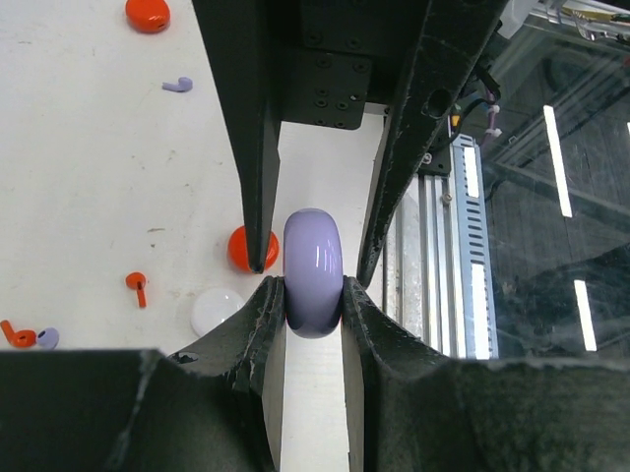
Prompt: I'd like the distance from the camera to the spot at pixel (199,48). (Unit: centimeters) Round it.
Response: I'd say 46 cm.

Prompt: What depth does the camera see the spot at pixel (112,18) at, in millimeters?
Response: 453 mm.

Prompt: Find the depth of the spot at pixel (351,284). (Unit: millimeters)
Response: Maybe 132 mm.

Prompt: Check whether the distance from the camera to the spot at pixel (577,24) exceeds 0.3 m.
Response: Yes.

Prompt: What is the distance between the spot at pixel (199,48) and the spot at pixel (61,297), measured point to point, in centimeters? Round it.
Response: ~32 cm

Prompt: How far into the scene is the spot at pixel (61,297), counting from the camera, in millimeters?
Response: Close to 336 mm.

